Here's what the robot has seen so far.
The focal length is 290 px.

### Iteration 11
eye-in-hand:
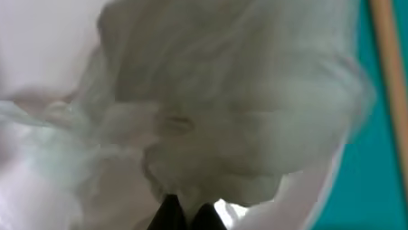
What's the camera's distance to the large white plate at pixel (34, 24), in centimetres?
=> 12 centimetres

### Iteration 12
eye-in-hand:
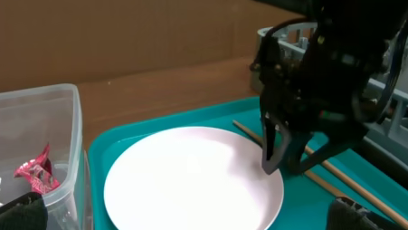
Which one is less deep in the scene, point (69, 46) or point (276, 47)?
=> point (276, 47)
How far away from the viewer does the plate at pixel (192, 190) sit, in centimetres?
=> 32 centimetres
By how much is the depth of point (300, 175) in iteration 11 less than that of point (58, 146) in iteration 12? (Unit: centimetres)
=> 22 centimetres
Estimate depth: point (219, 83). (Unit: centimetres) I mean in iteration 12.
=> 56 centimetres
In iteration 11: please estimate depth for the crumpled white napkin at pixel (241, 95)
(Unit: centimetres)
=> 13 centimetres
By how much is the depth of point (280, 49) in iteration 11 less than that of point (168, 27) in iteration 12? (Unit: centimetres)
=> 45 centimetres
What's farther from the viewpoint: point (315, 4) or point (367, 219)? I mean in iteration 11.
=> point (367, 219)
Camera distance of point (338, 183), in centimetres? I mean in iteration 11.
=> 15 centimetres
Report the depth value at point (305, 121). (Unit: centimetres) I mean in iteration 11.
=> 13 centimetres
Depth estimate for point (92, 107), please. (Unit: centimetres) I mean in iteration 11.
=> 13 centimetres
